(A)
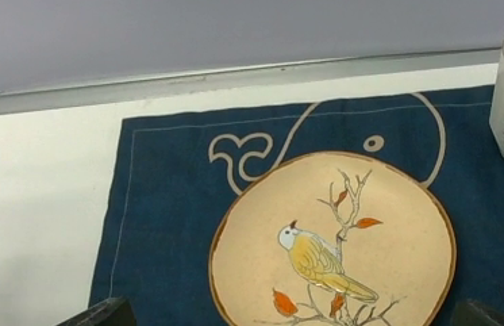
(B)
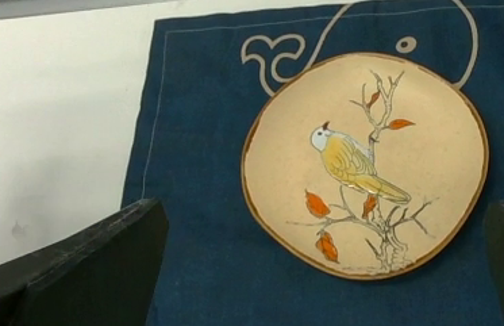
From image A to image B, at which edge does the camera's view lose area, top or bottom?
top
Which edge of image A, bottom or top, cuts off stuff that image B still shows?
bottom
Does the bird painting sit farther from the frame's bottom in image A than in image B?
no
